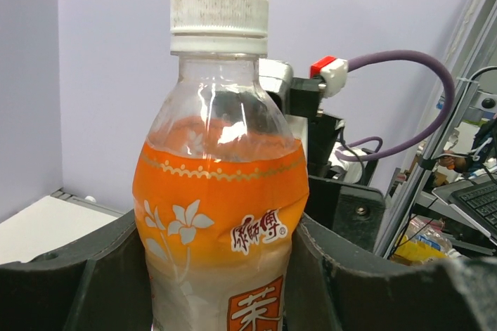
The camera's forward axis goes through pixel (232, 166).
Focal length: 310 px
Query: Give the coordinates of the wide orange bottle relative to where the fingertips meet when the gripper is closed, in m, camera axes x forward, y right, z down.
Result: [-0.062, 0.002, -0.012]
